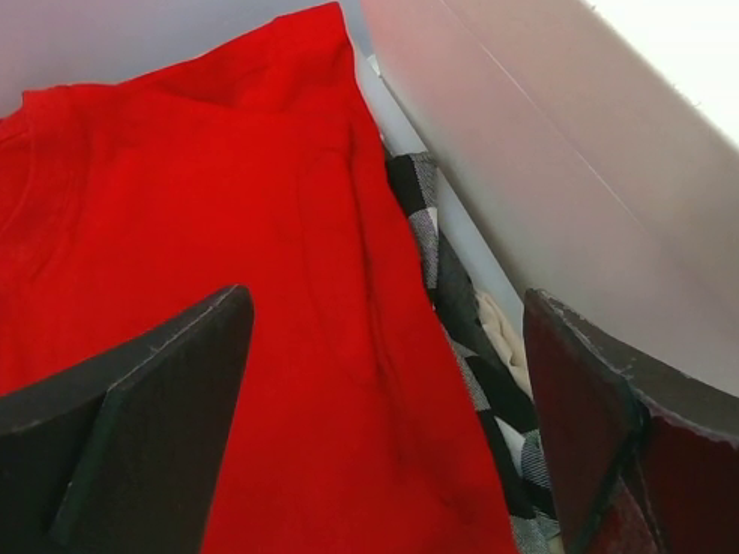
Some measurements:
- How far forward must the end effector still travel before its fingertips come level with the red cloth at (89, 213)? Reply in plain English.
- Looks like 0.12 meters.
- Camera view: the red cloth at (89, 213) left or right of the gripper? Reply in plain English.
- Going by the photo, left.
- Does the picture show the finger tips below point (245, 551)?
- No.
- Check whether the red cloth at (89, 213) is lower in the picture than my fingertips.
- No.
